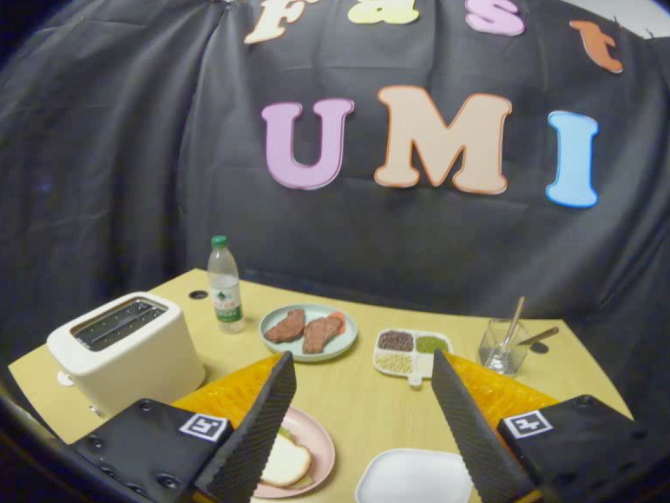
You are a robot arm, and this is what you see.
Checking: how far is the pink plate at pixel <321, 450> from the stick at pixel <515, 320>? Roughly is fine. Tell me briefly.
Just about 43 centimetres.
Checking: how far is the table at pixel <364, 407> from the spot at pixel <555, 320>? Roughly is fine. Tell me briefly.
Just about 66 centimetres.
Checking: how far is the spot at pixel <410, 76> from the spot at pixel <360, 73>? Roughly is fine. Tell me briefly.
Just about 14 centimetres.
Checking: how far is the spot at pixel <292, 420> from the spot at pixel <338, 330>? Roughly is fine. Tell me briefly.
Just about 28 centimetres.
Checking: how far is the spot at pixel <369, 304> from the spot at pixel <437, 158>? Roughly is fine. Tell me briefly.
Just about 52 centimetres.
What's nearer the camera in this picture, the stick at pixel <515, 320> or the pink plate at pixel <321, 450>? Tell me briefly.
I'd say the pink plate.
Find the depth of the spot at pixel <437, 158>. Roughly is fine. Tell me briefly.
It's 66 centimetres away.
